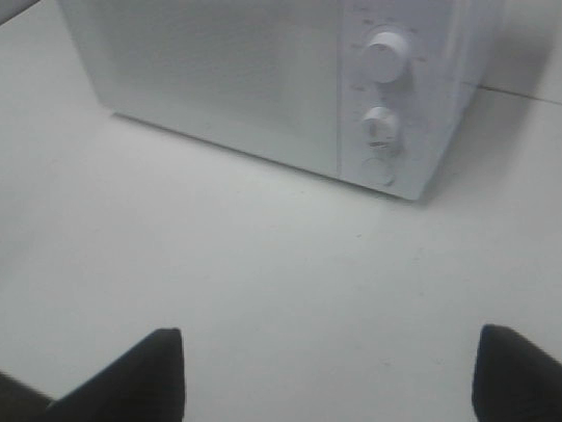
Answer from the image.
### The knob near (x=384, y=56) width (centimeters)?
Measured across, the knob near (x=384, y=56) comes to 3.8 centimeters.

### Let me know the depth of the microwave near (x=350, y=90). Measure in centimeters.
The microwave near (x=350, y=90) appears at a camera distance of 48.2 centimeters.

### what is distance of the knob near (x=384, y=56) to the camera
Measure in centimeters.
Along the camera's viewing axis, the knob near (x=384, y=56) is 42.3 centimeters out.

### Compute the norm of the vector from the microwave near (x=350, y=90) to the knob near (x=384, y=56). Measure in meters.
The vector from the microwave near (x=350, y=90) to the knob near (x=384, y=56) has a length of 0.066 meters.

